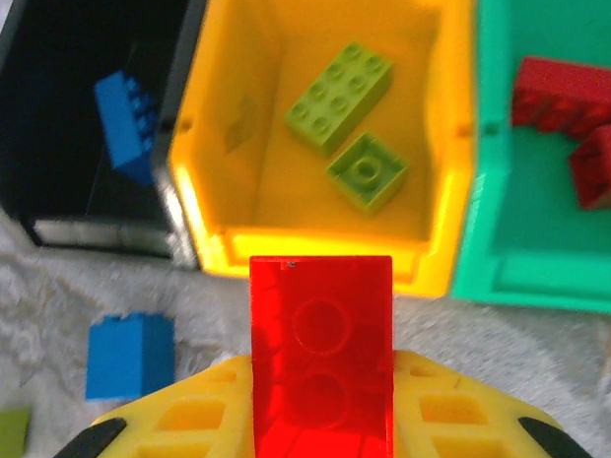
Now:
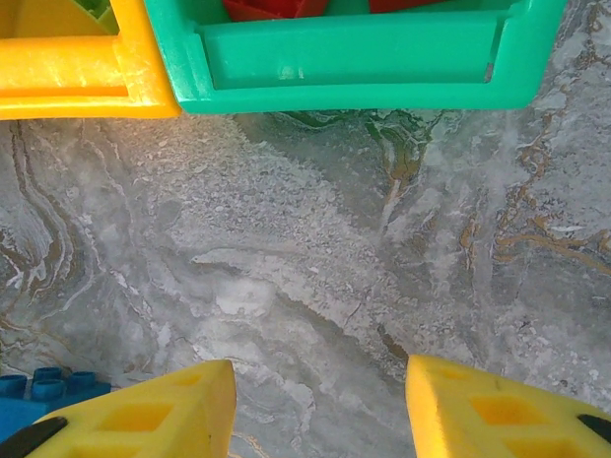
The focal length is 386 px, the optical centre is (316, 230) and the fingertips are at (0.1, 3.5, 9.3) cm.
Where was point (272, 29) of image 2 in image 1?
[553, 258]
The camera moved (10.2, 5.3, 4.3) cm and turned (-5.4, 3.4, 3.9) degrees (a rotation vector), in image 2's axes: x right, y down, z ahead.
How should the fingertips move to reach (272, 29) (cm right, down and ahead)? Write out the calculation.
Same point in image 1: (553, 258)
Lens distortion: small
With the camera's turn undone = (553, 258) rotated by (5.4, -3.4, -3.9) degrees = (523, 206)
Disparity in x = 523 - 272 = 251 px
Pixels from centre = 523 - 316 = 207 px
Depth = (focal length * move right - pixels from centre * move ahead) / disparity = (386 * 10.2 - 207 * 4.3) / 251 = (3937.2 - 890.1) / 251 = 3047.1 / 251 = 12.1 cm
Right of the camera = (x - centre x) * depth / focal length = (272 - 316) * 12.1 / 386 = -1.4 cm
Down from the camera = (y - centre y) * depth / focal length = (29 - 230) * 12.1 / 386 = -6.3 cm
Offset = (right, down, depth) - fingertips = (-1.4, -6.3, 12.1) - (0.1, 3.5, 9.3) = (-1.5, -9.8, 2.8) cm
Between the fingers? no
